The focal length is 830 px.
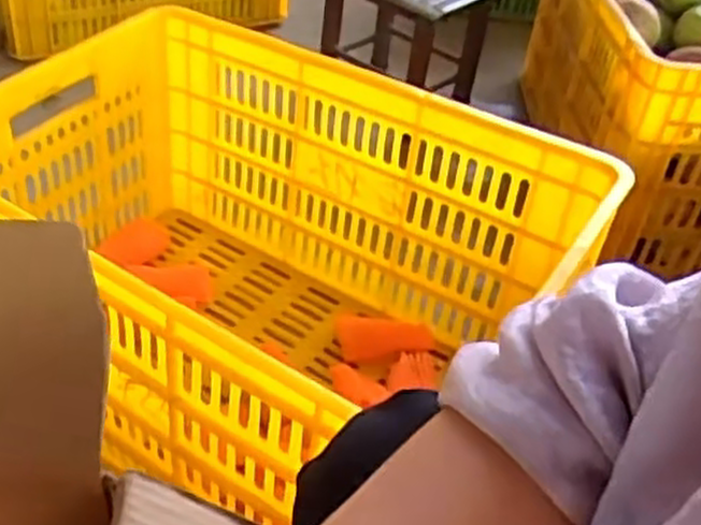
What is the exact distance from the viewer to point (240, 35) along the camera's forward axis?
3.247 feet

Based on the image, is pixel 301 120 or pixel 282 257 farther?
pixel 282 257

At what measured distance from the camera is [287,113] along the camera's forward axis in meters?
1.03

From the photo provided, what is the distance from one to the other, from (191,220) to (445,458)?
2.961ft

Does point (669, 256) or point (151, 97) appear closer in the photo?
point (151, 97)

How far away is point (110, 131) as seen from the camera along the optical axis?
39.94 inches

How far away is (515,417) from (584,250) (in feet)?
1.47

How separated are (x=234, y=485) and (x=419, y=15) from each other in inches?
34.65

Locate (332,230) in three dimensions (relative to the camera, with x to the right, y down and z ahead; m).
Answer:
(-0.026, -0.042, 1.095)

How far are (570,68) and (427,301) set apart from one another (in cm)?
51.2

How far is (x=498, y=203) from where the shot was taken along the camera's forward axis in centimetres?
93.9

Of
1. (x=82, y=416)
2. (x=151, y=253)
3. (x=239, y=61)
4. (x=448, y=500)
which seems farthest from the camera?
(x=151, y=253)

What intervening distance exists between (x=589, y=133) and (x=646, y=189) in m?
0.12

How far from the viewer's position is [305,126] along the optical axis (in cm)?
102.2

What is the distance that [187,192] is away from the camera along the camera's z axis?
1168 mm

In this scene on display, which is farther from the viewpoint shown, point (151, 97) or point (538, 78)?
point (538, 78)

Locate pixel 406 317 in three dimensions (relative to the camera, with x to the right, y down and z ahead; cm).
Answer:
(6.6, 6.8, 108.3)

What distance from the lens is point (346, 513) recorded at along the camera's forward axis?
0.33m

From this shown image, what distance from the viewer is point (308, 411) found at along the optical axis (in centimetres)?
60.0

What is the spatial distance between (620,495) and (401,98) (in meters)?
0.68

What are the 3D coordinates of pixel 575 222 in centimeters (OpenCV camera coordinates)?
(22.3, -4.2, 89.9)

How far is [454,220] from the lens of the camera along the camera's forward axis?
97.9 cm

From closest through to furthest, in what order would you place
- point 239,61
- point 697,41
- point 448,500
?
1. point 448,500
2. point 239,61
3. point 697,41
